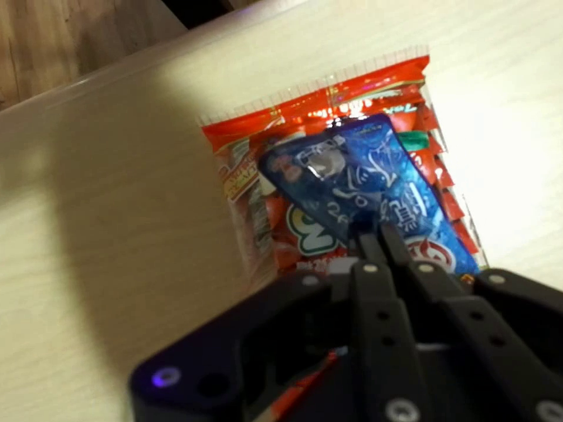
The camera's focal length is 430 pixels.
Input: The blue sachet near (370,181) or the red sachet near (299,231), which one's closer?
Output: the blue sachet
